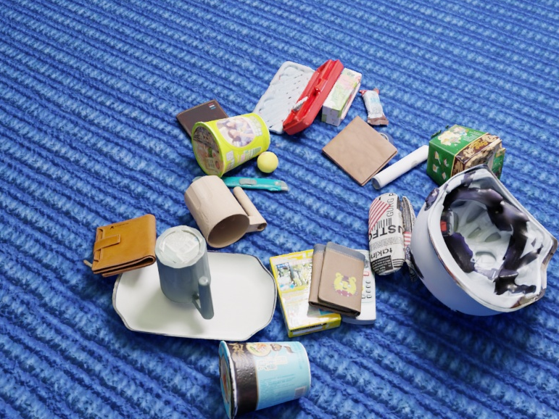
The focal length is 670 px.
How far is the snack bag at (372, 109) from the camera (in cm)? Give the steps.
Edges: (369, 89), (378, 125)
Real size: about 7.8 cm
Apparent size = sqrt((378 - 369)^2 + (125 - 89)^2) = 37 px
Depth = focal length * real size / apparent size = 670 * 7.8 / 37 = 141.2 cm
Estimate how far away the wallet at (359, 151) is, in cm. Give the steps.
Edges: (340, 131), (379, 170)
Real size: about 10.8 cm
Apparent size = sqrt((379 - 340)^2 + (170 - 131)^2) = 55 px
Depth = focal length * real size / apparent size = 670 * 10.8 / 55 = 131.6 cm
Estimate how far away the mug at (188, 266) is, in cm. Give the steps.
Edges: (192, 227), (204, 318)
Real size: about 14.4 cm
Apparent size = sqrt((204 - 192)^2 + (318 - 227)^2) = 92 px
Depth = focal length * real size / apparent size = 670 * 14.4 / 92 = 104.9 cm
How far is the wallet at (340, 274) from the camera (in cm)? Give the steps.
Edges: (336, 243), (336, 312)
Real size: about 11.2 cm
Apparent size = 312 - 243 = 69 px
Depth = focal length * real size / apparent size = 670 * 11.2 / 69 = 108.8 cm
